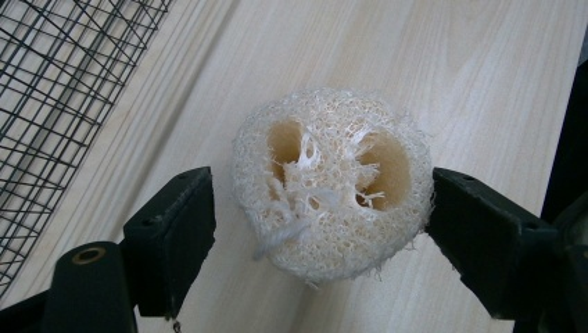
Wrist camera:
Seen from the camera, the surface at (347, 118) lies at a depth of 9.6 cm.
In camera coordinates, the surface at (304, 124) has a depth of 9.4 cm.
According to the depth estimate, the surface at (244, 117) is 17.2 cm from the camera.
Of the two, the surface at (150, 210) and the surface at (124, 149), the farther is the surface at (124, 149).
